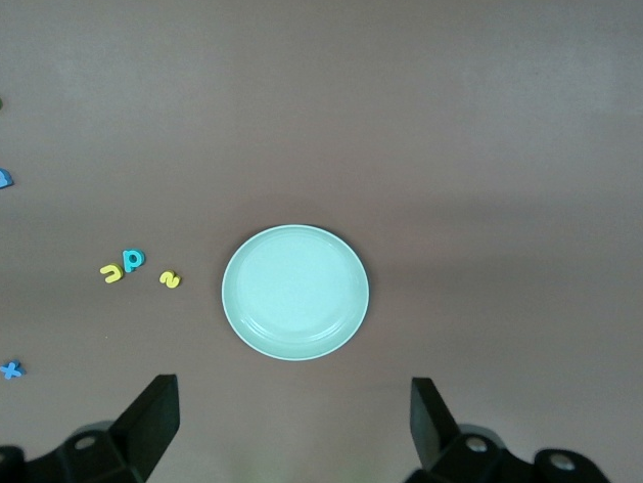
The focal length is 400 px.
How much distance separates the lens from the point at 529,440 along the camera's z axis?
0.643 meters

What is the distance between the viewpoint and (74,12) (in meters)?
0.458

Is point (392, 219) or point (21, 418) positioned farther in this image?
point (21, 418)

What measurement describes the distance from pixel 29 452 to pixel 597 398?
0.909 m

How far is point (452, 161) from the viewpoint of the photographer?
51.5 centimetres

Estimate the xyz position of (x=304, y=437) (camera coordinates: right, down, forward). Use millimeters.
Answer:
(-28, 314, 631)

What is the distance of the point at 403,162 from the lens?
0.513 metres

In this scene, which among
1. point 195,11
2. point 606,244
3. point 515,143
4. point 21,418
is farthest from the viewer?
point 21,418

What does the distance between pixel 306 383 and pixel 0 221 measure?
0.476 meters

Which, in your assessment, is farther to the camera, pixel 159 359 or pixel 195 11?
pixel 159 359

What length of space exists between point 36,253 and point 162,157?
0.224 m

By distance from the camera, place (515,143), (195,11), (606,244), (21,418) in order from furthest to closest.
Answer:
(21,418)
(606,244)
(515,143)
(195,11)

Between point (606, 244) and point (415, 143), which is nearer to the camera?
point (415, 143)

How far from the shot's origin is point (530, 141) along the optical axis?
510 mm

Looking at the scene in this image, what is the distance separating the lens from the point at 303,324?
570 millimetres

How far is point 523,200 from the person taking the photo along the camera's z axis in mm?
531

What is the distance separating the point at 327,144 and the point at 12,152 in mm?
398

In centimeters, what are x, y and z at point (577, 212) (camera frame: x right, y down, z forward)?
(35.2, -4.0, 53.7)

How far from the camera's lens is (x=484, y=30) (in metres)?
0.473

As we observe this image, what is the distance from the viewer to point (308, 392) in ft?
1.992

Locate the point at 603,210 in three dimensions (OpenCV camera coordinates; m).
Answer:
(0.389, -0.043, 0.538)

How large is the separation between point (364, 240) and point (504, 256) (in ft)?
0.656

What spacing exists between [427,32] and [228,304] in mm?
428
